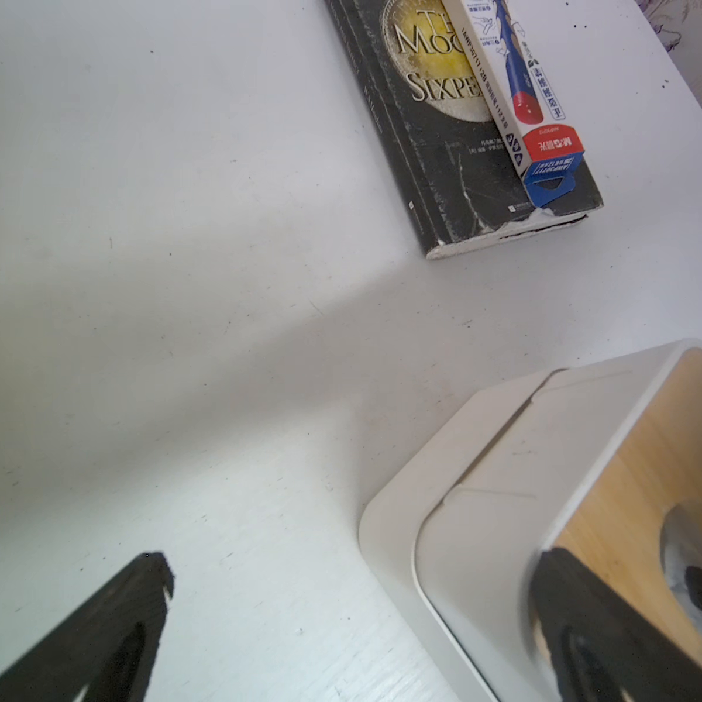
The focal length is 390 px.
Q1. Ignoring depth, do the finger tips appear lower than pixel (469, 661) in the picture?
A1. No.

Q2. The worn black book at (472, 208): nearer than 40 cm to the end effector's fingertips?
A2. Yes.

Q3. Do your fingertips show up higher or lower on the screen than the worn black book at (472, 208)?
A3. Lower.

